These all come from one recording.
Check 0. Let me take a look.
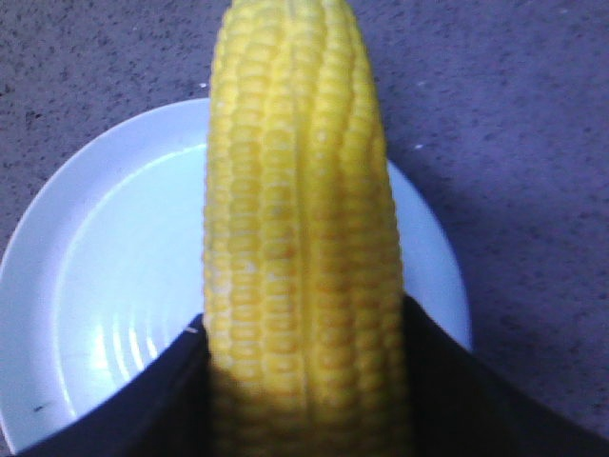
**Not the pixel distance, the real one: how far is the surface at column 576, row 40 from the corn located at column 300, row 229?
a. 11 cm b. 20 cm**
b

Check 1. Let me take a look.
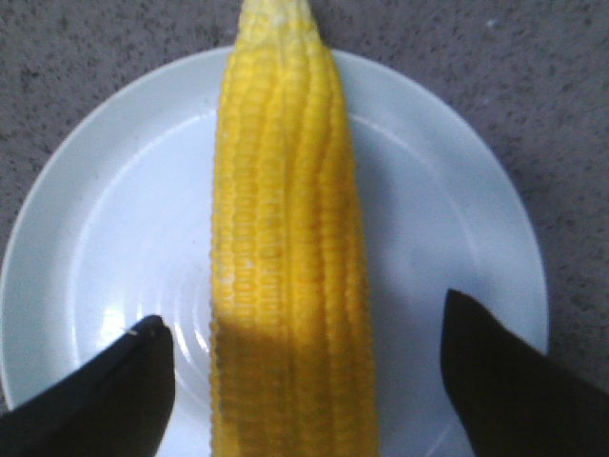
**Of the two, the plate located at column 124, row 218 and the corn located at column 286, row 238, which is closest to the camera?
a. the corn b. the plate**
a

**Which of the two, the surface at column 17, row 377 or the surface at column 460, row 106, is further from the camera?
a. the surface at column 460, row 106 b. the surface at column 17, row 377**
a

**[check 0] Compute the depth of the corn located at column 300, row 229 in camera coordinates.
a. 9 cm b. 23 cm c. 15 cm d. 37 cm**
a

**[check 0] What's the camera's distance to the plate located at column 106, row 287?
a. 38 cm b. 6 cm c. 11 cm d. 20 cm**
d

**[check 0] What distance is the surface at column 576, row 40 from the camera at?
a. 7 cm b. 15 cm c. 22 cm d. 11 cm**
c

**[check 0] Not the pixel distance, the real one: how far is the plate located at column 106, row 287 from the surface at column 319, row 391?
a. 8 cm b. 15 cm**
b

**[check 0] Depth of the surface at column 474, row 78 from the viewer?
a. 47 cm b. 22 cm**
b

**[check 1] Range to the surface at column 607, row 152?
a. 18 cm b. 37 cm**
a

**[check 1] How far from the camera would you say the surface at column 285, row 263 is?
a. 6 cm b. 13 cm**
b

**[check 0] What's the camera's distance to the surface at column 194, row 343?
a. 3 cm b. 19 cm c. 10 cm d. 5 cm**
c

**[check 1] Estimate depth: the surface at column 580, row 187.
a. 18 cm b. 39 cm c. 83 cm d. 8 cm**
a

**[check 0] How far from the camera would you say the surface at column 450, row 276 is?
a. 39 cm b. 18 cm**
b

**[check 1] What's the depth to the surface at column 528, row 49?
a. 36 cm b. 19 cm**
b

